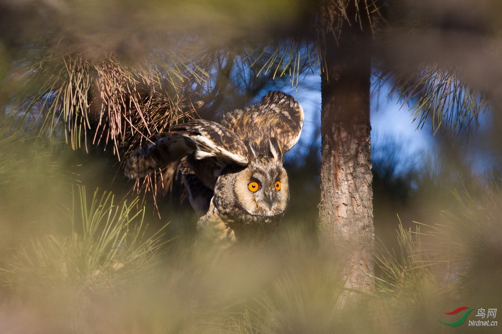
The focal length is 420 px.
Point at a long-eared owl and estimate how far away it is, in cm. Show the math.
Position in the image: (231, 166)
Endpoints: (128, 176), (297, 140)
Apparent span = √((297 − 128)² + (176 − 140)²) = 173 px
Real span ≈ 20.0 cm
Distance from the camera = focal length × real span ÷ apparent span = 420 × 20.0 ÷ 173 = 48.6 cm
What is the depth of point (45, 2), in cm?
31.8
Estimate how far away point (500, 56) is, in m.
0.356
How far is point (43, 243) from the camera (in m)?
0.342
